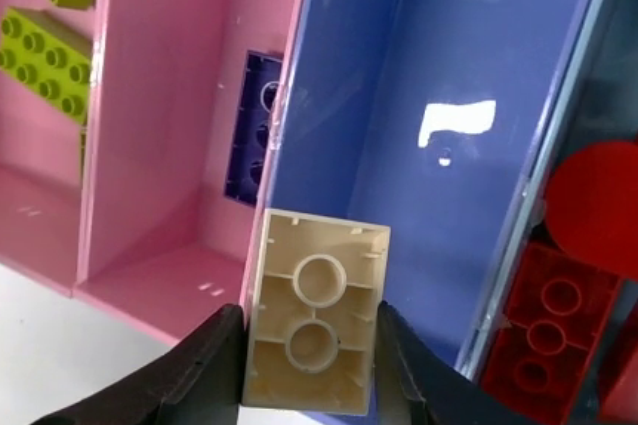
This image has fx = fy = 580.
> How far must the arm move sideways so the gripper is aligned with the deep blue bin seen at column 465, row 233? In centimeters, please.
5.8 cm to the right or so.
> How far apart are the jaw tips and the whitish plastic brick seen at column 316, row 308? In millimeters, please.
It's 10 mm.
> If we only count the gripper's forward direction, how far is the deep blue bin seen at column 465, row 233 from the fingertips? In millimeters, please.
69 mm ahead.
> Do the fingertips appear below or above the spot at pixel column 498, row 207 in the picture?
The fingertips appear below the spot at pixel column 498, row 207 in the picture.
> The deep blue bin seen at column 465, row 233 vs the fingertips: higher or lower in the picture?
In the picture, the deep blue bin seen at column 465, row 233 appears higher than the fingertips.
